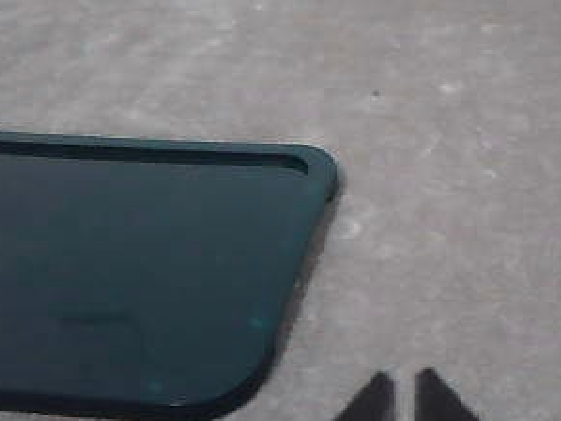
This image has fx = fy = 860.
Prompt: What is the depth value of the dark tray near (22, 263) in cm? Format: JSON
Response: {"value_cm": 35.9}

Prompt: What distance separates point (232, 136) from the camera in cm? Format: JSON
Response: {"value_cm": 43.5}

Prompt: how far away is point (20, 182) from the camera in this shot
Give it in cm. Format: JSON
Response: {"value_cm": 41.1}

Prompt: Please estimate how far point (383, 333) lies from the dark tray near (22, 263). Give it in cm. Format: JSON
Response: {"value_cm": 14.9}

